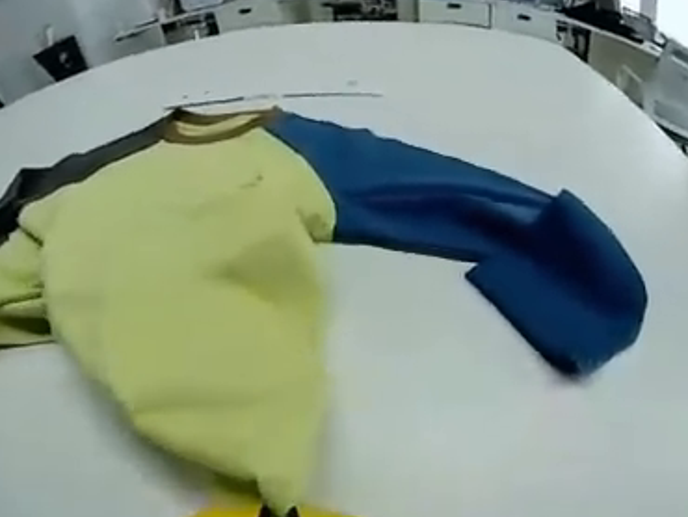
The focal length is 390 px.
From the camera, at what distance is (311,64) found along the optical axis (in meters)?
0.573

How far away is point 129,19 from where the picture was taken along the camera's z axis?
6.411ft

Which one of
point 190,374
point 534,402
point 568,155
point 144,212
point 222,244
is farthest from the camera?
point 568,155

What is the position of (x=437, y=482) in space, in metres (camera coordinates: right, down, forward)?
(0.042, 0.088, 0.137)

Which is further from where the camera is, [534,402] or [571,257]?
[571,257]

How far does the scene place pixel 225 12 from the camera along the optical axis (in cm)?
191.9

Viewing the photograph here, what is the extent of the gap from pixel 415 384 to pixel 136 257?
0.159 metres

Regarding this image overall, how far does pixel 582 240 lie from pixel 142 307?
245 millimetres

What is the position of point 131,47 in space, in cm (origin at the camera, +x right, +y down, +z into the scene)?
(-145.2, -165.2, 229.4)

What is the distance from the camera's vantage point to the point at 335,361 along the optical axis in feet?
0.593

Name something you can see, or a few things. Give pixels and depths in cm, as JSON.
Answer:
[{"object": "thin white strip", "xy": [272, 93], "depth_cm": 46.8}, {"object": "white table", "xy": [551, 460], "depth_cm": 14.0}, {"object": "blue sleeve", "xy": [495, 237], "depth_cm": 23.9}]

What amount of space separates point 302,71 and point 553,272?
468 mm

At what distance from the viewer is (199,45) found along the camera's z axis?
854 millimetres

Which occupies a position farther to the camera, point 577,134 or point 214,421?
point 577,134

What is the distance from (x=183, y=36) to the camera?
2872mm

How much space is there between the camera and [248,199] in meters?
0.227

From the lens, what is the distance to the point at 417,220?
254mm

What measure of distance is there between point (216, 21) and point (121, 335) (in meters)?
2.400
